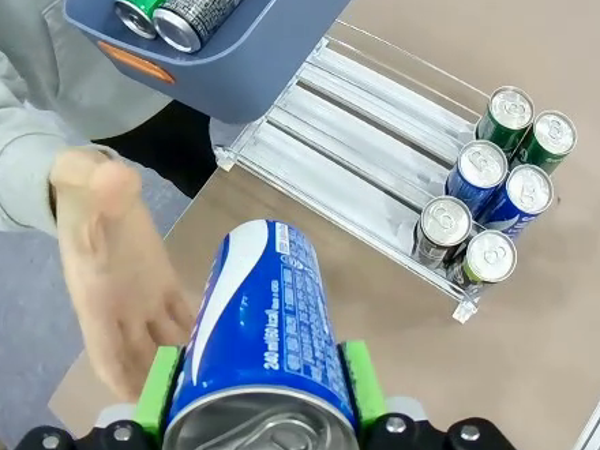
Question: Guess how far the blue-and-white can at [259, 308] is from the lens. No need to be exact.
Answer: Looking through the camera, the blue-and-white can at [259, 308] is about 135 mm away.

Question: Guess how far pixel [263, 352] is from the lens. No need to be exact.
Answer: Looking through the camera, pixel [263, 352] is about 115 mm away.

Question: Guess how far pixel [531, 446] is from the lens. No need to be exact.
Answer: Looking through the camera, pixel [531, 446] is about 514 mm away.

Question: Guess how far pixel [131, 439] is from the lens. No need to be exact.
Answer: Looking through the camera, pixel [131, 439] is about 96 mm away.

